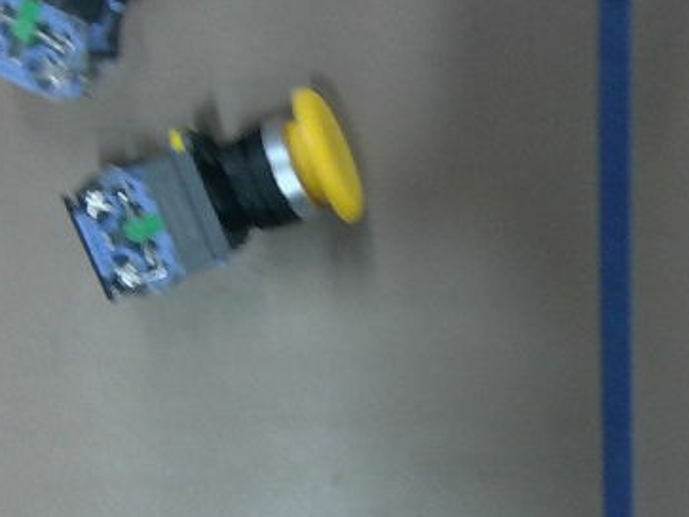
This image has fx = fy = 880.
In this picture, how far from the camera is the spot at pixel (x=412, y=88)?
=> 27.2cm
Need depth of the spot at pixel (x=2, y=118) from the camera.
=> 28.1cm
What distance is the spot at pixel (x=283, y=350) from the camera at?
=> 28.7cm
